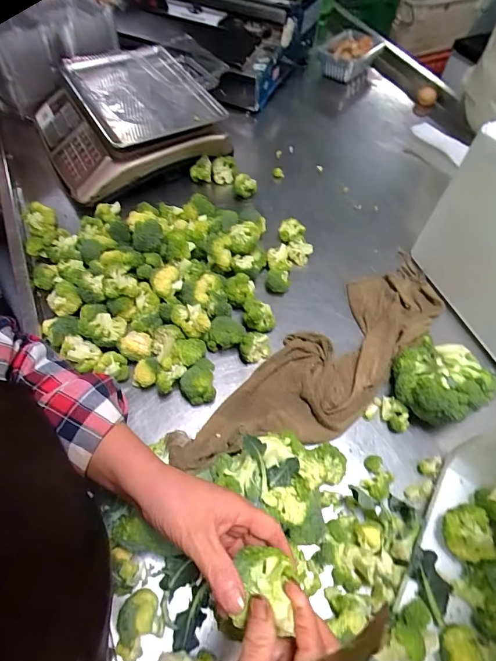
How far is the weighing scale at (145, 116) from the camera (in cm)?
78.6
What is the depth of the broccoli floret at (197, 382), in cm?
55.0
